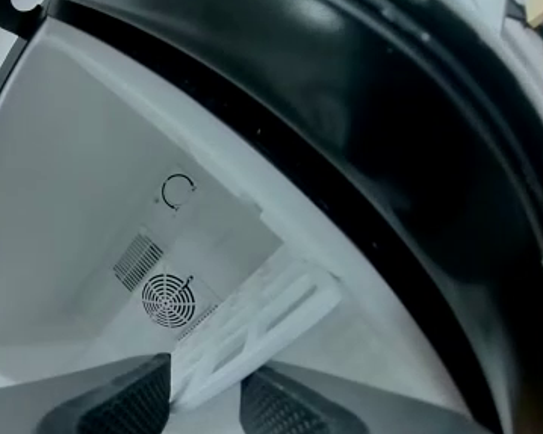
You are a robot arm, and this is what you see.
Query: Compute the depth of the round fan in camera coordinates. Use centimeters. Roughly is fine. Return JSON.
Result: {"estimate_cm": 27}
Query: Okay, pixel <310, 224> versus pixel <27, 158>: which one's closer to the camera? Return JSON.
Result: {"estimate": "pixel <310, 224>"}
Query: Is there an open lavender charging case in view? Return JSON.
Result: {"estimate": false}
